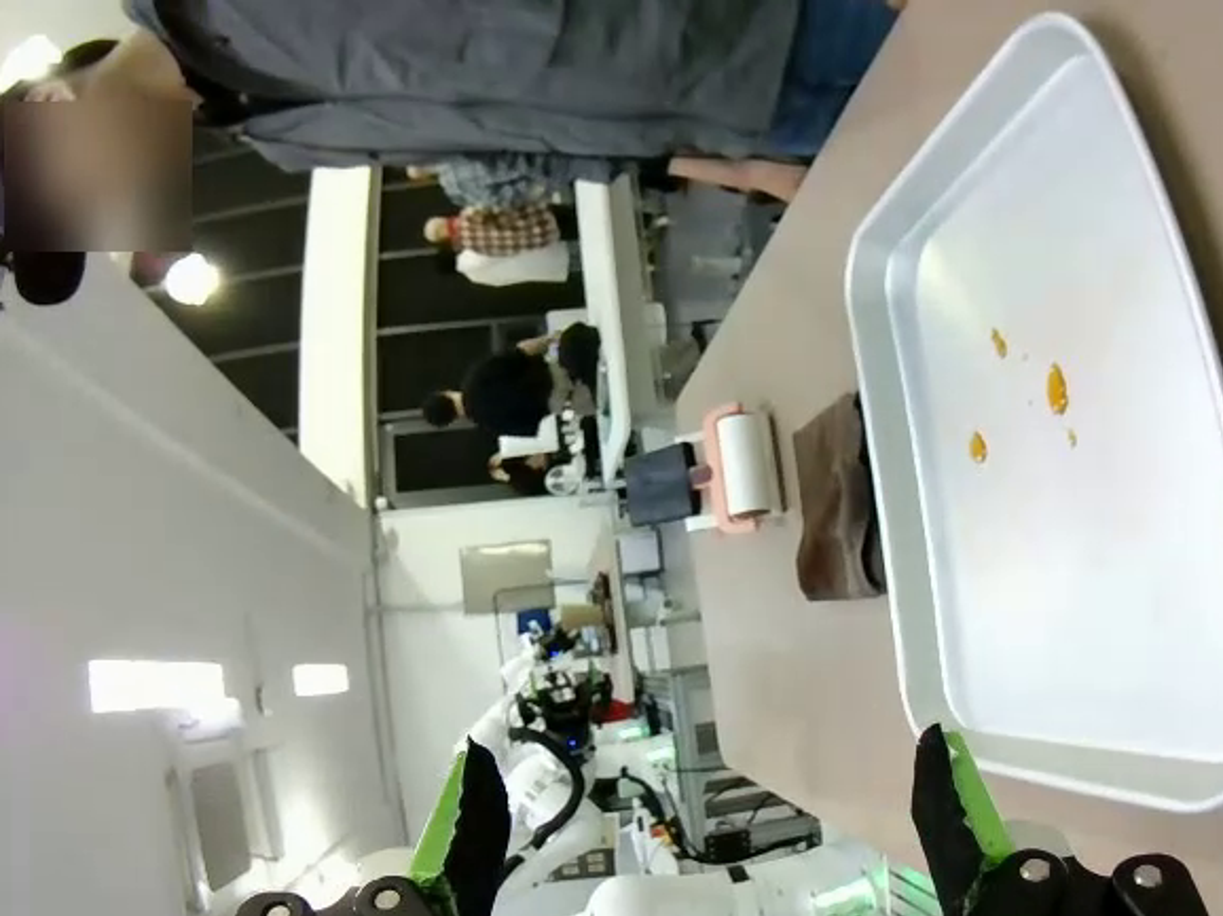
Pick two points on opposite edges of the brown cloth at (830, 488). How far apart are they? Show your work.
Actual span ≈ 15.8 cm
Edges: (821, 415), (844, 597)
Apparent span = √((844 - 821)² + (597 - 415)²) = 183 px
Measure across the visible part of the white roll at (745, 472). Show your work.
Actual span ≈ 10.7 cm
Edges: (735, 414), (752, 514)
Apparent span = √((752 - 735)² + (514 - 414)²) = 101 px
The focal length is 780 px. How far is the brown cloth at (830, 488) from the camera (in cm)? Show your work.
Distance from the camera = focal length · actual span / apparent span = 780 · 15.8 / 183 = 67.3 cm
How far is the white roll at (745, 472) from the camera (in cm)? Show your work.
Distance from the camera = focal length · actual span / apparent span = 780 · 10.7 / 101 = 82.6 cm
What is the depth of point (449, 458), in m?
6.133
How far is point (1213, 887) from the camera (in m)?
0.254
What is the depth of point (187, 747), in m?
2.556
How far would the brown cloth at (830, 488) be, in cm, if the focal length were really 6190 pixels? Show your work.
Distance from the camera = focal length · actual span / apparent span = 6190 · 15.8 / 183 = 534.4 cm
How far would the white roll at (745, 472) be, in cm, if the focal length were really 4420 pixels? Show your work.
Distance from the camera = focal length · actual span / apparent span = 4420 · 10.7 / 101 = 468.3 cm
